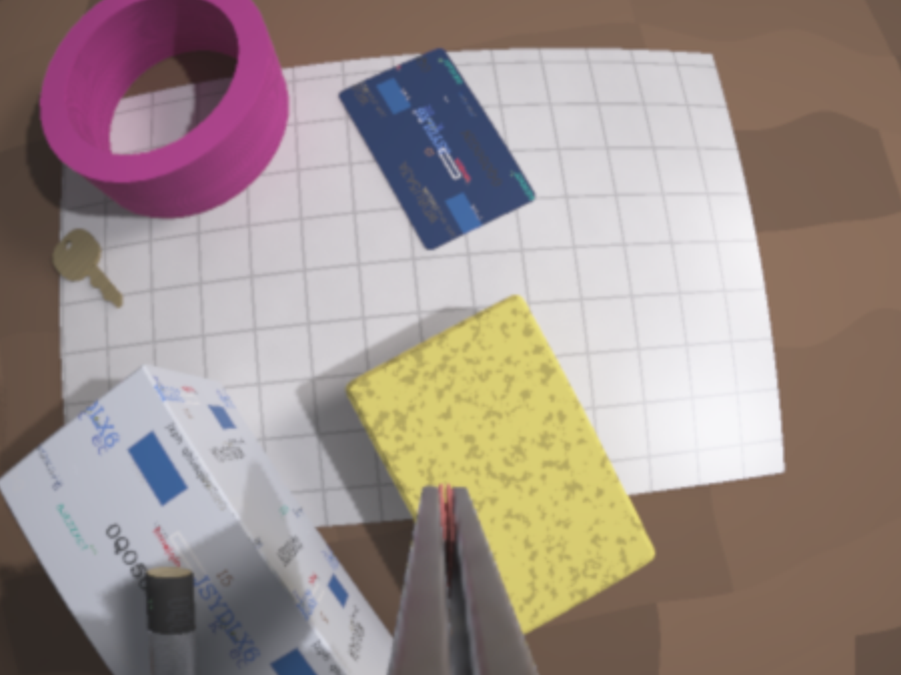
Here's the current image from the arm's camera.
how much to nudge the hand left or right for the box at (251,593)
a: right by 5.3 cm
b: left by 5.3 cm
b
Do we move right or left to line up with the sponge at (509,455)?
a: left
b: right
b
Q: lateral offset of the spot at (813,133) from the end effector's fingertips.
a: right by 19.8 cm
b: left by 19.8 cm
a
